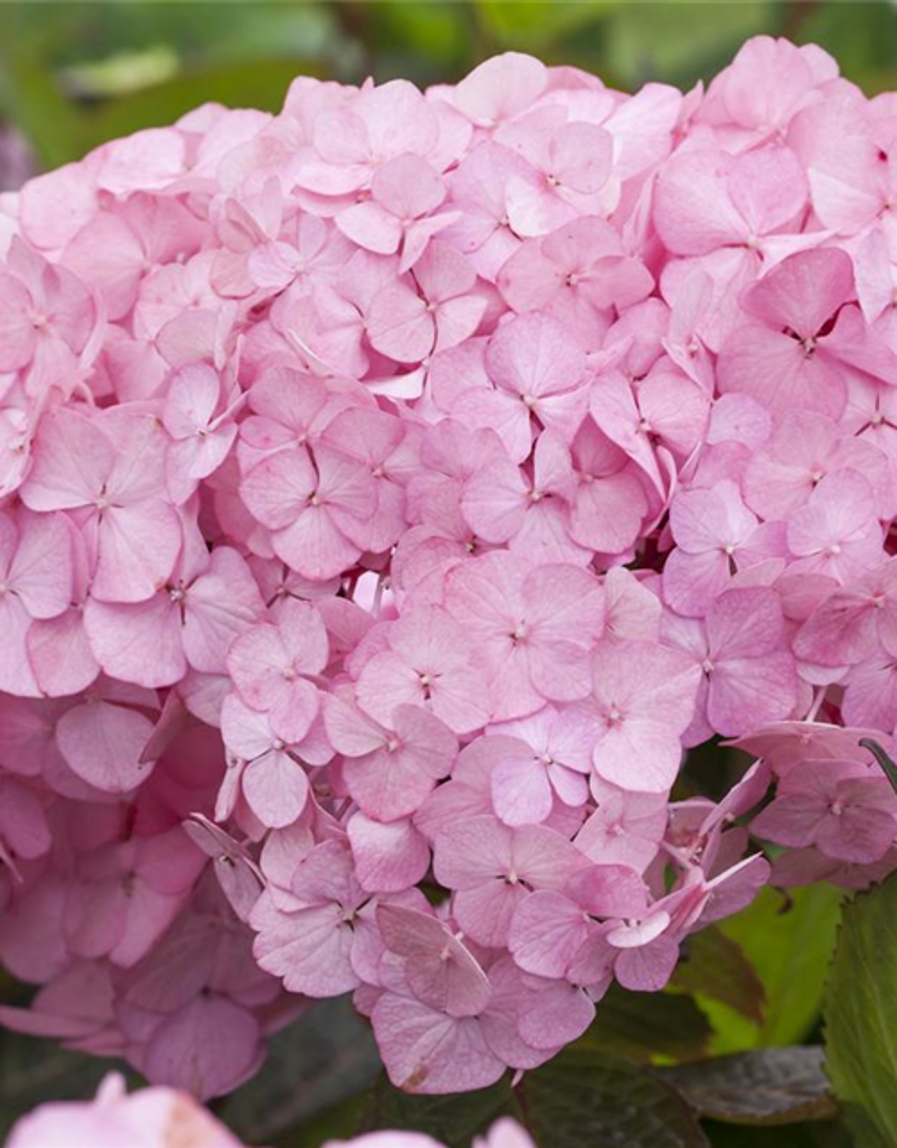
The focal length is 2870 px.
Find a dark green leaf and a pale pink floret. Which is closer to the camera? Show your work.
Dark green leaf: at (757, 1086), depth ≈ 64.5 cm
Pale pink floret: at (110, 495), depth ≈ 56.1 cm
Comparison: 56.1 < 64.5
Closer to the camera: pale pink floret
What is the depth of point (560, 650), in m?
0.534
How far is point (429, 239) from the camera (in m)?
0.568
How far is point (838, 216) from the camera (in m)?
0.565
